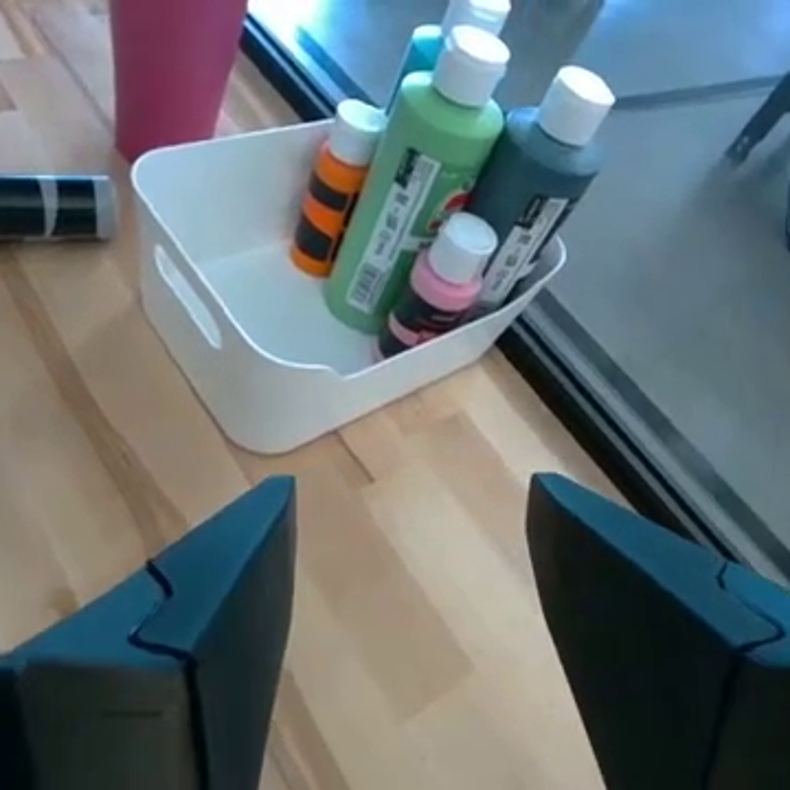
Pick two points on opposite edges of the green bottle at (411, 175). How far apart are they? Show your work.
Physical size: about 4.5 cm
Opposite edges: (376, 158), (463, 201)
Apparent size = sqrt((463 - 376)^2 + (201 - 158)^2) = 97 px
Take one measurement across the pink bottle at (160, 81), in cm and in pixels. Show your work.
Physical size: about 6.3 cm
Opposite edges: (115, 81), (227, 81)
Apparent size = 227 - 115 = 112 px
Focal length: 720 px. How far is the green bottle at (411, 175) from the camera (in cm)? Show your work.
Distance = focal length * physical size / apparent size = 720 * 4.5 / 97 = 33.4 cm
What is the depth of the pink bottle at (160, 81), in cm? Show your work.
Distance = focal length * physical size / apparent size = 720 * 6.3 / 112 = 40.5 cm
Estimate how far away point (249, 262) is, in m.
0.41
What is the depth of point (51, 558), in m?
0.29
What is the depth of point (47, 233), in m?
0.37
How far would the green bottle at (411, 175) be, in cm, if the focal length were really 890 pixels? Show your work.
Distance = focal length * physical size / apparent size = 890 * 4.5 / 97 = 41.3 cm
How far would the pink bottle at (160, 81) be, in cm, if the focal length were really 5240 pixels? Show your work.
Distance = focal length * physical size / apparent size = 5240 * 6.3 / 112 = 294.8 cm
